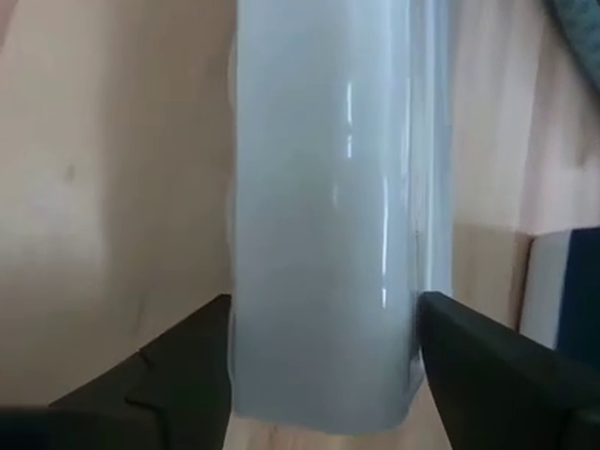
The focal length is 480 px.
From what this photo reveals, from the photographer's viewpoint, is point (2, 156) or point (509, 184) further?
point (509, 184)

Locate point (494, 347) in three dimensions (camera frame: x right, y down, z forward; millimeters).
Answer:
(31, 20, 77)

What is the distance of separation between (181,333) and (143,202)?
0.044 meters

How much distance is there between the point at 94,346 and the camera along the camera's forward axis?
4.12 inches

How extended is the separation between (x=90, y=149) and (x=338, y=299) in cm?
6.3

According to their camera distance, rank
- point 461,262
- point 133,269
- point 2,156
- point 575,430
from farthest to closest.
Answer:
point 461,262 → point 133,269 → point 2,156 → point 575,430

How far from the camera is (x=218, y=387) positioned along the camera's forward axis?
0.271ft

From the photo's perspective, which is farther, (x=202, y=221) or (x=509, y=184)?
(x=509, y=184)

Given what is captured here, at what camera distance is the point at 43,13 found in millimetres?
96

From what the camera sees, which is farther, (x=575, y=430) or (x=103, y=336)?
(x=103, y=336)

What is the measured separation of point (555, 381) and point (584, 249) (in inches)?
8.69

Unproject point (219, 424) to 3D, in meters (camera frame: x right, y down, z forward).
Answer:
(-0.015, 0.036, 0.086)

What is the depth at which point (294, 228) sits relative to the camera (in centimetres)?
9.4

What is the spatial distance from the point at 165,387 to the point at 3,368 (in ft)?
0.164

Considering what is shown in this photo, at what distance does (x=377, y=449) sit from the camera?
18.4cm

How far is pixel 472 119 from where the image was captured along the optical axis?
0.241m

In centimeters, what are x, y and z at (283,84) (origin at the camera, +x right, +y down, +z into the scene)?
(-0.3, -2.8, 9.5)

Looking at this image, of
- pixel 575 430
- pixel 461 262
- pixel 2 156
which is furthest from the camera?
pixel 461 262

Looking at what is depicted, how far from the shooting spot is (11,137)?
0.092 m

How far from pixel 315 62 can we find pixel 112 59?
0.158 ft

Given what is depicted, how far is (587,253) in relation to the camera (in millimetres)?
253

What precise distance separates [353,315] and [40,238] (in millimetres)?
66

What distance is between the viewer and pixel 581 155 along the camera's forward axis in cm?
36.3
